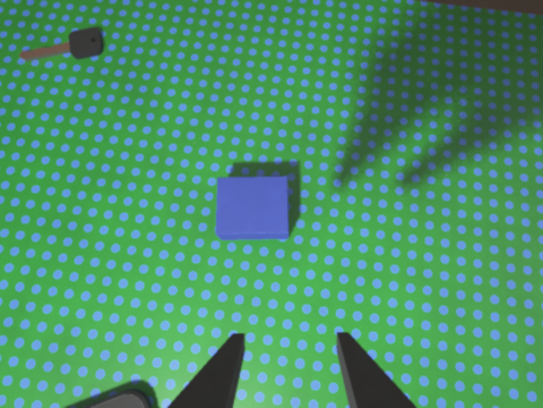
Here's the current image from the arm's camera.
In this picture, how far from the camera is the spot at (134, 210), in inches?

approx. 9.4 inches

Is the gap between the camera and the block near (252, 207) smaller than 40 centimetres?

yes

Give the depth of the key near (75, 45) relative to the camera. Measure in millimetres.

approx. 269 millimetres

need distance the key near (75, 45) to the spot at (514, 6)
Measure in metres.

approx. 0.716 metres

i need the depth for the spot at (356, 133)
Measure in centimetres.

approx. 24.4 centimetres

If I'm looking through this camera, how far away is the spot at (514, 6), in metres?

approx. 0.641 metres

